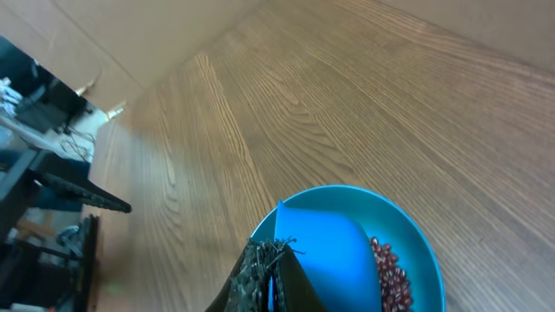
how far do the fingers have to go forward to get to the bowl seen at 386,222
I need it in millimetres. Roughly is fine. 133 millimeters.
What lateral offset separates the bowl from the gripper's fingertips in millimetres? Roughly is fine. Right: 99 millimeters.
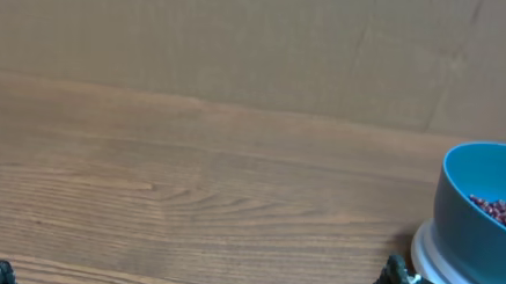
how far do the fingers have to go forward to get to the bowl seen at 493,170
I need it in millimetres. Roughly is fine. 231 millimeters.
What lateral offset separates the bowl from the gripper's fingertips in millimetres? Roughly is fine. Right: 269 millimeters.
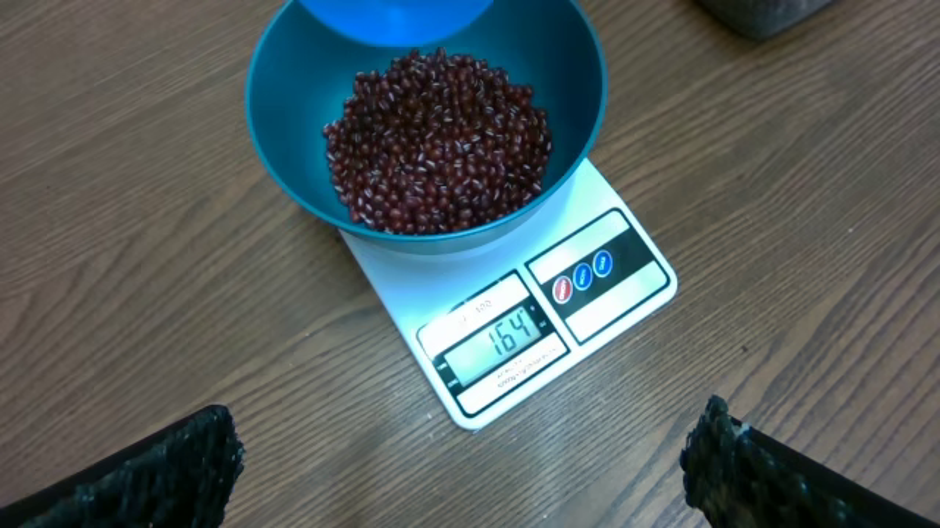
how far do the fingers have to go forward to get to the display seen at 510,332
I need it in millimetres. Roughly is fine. 151 millimeters.
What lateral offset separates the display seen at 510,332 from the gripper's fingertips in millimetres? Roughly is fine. Right: 22 millimeters.
